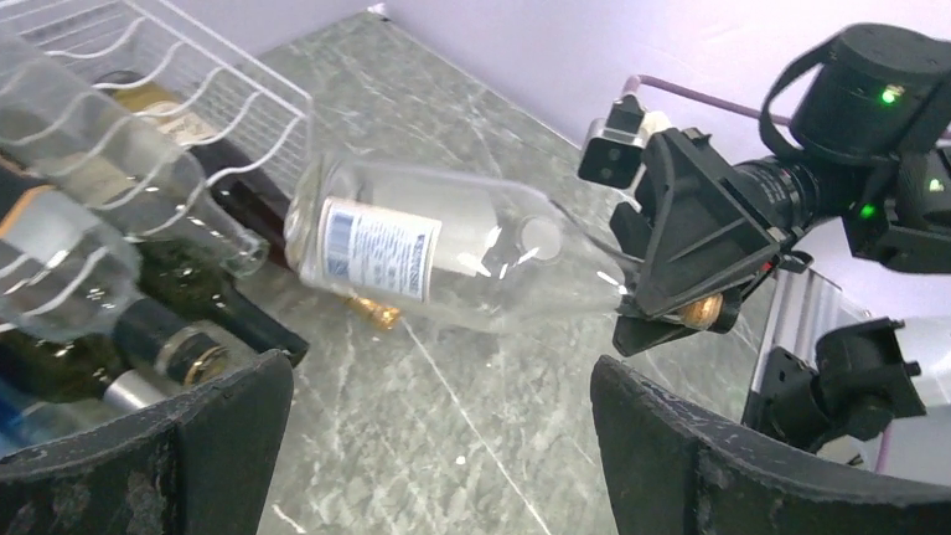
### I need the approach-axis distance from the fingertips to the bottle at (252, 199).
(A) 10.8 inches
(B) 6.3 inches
A

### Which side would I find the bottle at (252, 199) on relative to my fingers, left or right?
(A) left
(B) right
A

